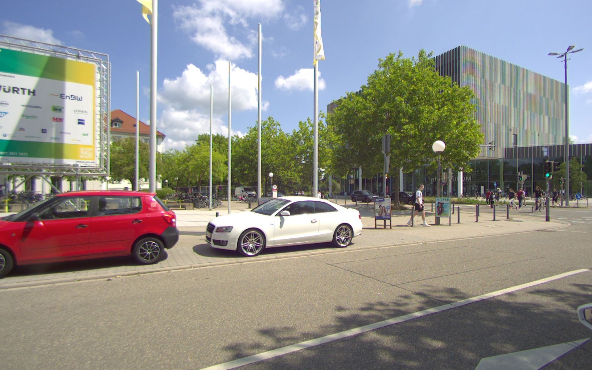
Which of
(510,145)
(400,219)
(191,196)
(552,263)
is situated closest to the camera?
(552,263)

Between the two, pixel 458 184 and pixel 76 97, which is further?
pixel 458 184

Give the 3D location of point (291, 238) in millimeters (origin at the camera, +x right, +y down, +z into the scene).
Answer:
(-186, 1269, 7850)

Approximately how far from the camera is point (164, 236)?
6621 mm

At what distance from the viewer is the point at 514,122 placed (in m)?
67.0

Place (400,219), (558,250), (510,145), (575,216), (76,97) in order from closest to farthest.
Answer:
(558,250) < (76,97) < (400,219) < (575,216) < (510,145)

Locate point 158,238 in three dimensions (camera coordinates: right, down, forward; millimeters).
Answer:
(-3037, 1075, 6569)

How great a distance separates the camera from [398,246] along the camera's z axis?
332 inches

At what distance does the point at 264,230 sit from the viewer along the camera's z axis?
7490 millimetres

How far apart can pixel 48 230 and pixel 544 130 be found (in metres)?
95.0

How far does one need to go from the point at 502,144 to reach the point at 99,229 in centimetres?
7598

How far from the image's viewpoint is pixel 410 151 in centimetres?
1950

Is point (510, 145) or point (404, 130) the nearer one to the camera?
point (404, 130)

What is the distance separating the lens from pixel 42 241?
18.2 ft

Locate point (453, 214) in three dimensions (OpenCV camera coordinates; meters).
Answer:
(9.24, 1.57, 18.07)

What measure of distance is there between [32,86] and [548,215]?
85.6 ft

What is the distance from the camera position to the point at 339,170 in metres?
24.5

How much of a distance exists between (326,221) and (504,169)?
70.7m

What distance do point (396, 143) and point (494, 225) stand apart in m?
8.82

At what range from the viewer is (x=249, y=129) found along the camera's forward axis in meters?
44.5

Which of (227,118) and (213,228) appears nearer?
(213,228)

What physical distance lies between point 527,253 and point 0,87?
14145mm

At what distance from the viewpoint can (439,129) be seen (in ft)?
62.8
